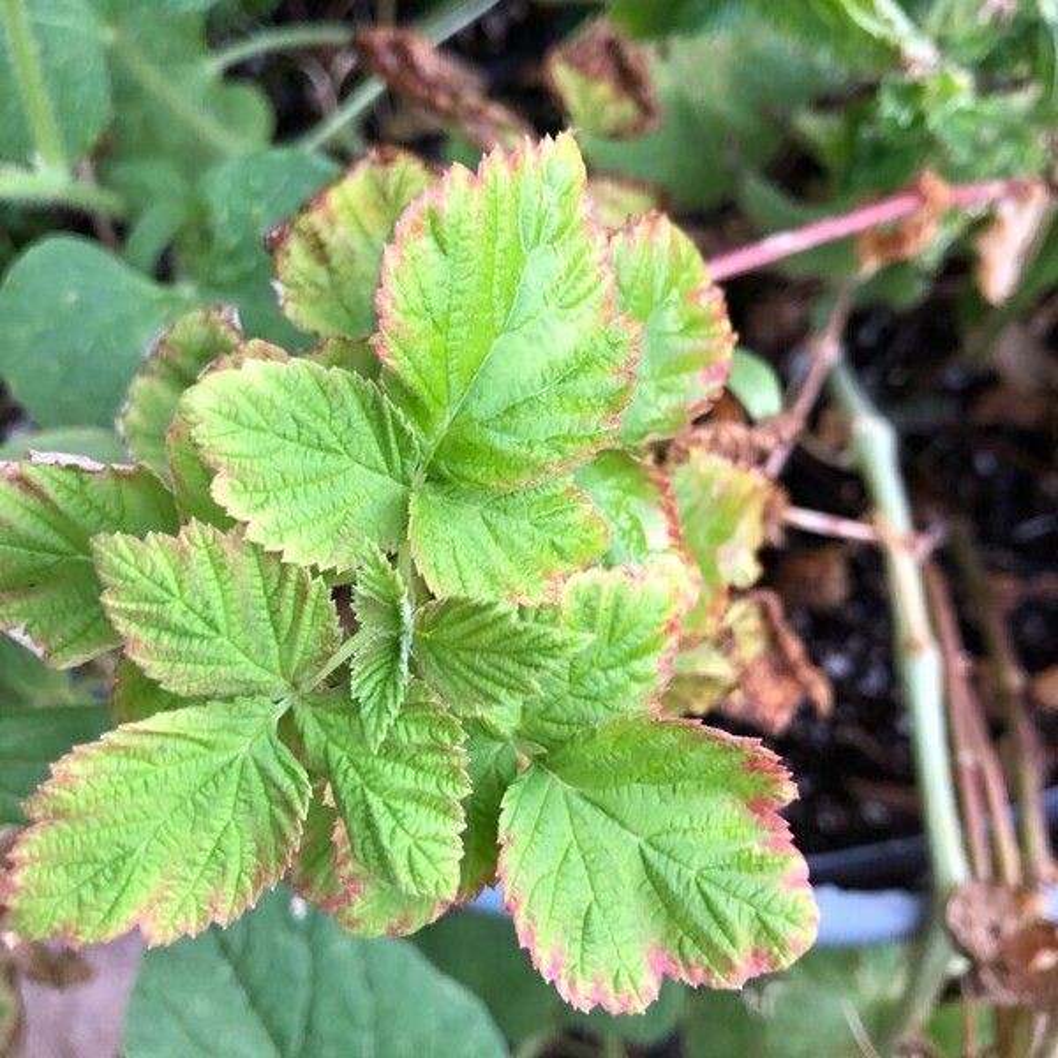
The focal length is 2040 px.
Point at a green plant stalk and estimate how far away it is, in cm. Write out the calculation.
Pixel: (914, 688)
Endpoints: (840, 360), (930, 1011)
Apparent size = √((930 − 840)² + (1011 − 360)²) = 657 px
Actual size ≈ 13.8 cm
Distance = focal length × actual size ÷ apparent size = 2040 × 13.8 ÷ 657 = 42.8 cm
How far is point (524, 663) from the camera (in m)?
0.29
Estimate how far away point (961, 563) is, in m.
0.48
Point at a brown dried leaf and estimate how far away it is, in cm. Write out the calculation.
Pixel: (438, 85)
Endpoints: (358, 32), (519, 140)
Apparent size = √((519 − 358)² + (140 − 32)²) = 194 px
Actual size ≈ 3.7 cm
Distance = focal length × actual size ÷ apparent size = 2040 × 3.7 ÷ 194 = 38.9 cm
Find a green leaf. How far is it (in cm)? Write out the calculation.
Pixel: (298, 995)
Endpoints: (136, 988), (482, 1005)
Apparent size = √((482 − 136)² + (1005 − 988)²) = 346 px
Actual size ≈ 6.2 cm
Distance = focal length × actual size ÷ apparent size = 2040 × 6.2 ÷ 346 = 36.6 cm
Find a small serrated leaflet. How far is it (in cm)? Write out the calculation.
Pixel: (505, 320)
Endpoints: (501, 150), (508, 485)
Apparent size = √((508 − 501)² + (485 − 150)²) = 335 px
Actual size ≈ 4.9 cm
Distance = focal length × actual size ÷ apparent size = 2040 × 4.9 ÷ 335 = 29.8 cm
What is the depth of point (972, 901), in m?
0.39
